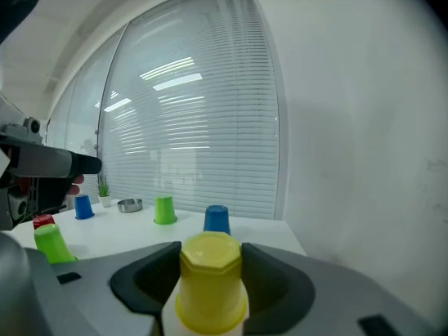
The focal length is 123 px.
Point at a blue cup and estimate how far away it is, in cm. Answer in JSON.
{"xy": [217, 220], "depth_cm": 23.5}
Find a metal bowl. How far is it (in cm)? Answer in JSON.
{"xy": [131, 205], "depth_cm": 40.5}
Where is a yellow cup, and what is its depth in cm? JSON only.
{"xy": [211, 292], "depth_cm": 8.7}
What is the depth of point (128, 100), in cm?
53.8
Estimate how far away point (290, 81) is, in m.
0.282
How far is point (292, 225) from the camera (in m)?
0.315
